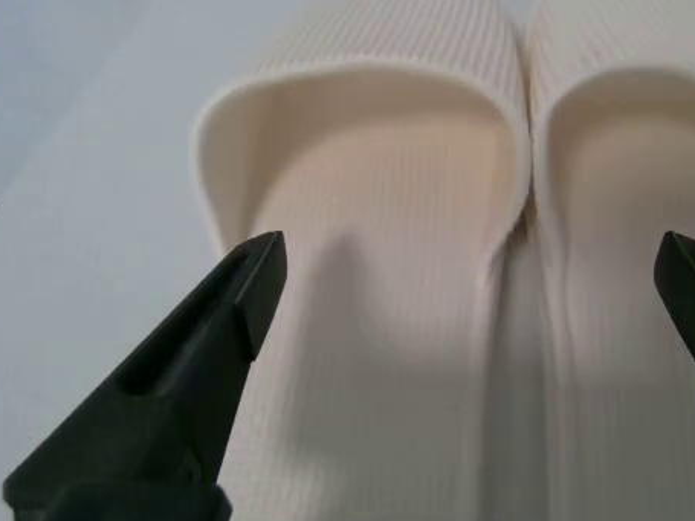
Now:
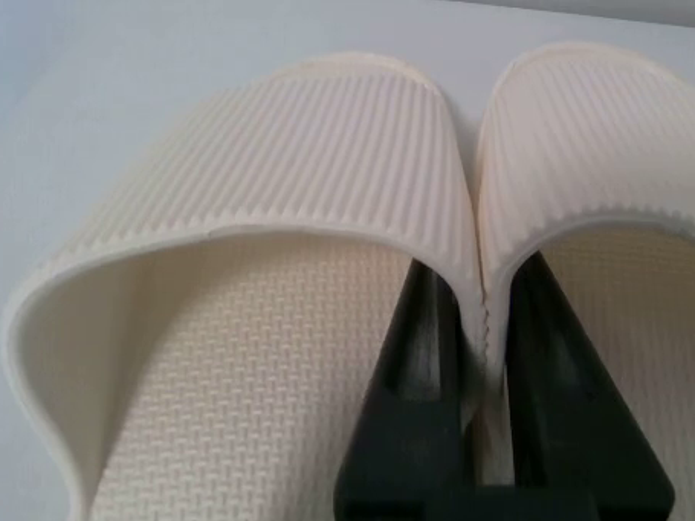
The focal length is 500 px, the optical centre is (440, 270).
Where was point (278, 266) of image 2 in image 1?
[317, 137]
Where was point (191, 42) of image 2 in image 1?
out of view
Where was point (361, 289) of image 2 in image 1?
[390, 156]
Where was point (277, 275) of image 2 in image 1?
[316, 145]
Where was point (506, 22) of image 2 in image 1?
out of view
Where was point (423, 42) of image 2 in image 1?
out of view
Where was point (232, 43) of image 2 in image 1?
out of view
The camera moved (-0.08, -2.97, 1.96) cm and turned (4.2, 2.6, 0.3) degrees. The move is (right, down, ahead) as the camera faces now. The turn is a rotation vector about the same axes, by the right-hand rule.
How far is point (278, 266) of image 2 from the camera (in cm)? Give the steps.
Match in image 1: (317, 137)
Lens distortion: small
Corrected for the turn = (317, 137) rotated by (-4.2, -2.6, -0.3) degrees = (294, 175)
Disparity in y = 175 - 266 = -91 px
Pixels from centre = 175 - 270 = -95 px
Depth = (focal length × move down - pixels from centre × move ahead) / disparity = (500 × (-2.97) - (-95) × 1.96) / (-91) = (-1485 - (-186.2)) / (-91) = -1298.8 / (-91) = 14.3 cm
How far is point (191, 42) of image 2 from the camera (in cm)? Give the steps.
Match in image 1: out of view, so can't triangulate
Depth by eye ≈ 22.2 cm
